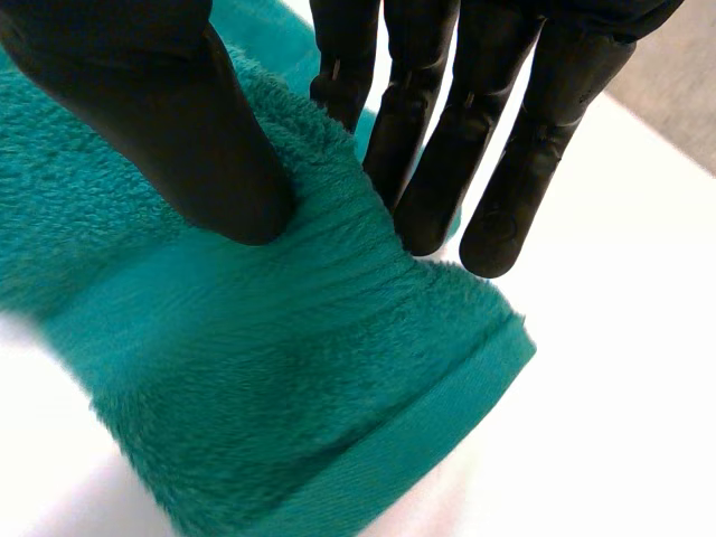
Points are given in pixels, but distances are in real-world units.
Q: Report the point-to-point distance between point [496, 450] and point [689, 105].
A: The distance is about 55.1 centimeters.
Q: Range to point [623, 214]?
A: Maybe 39.0 centimeters.
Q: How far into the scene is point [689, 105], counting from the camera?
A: 53.3 centimeters, roughly.
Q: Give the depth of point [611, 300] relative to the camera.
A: Its depth is about 30.8 centimeters.
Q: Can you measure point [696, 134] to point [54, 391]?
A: Somewhere around 69.1 centimeters.
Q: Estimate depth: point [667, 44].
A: 52.0 centimeters or so.
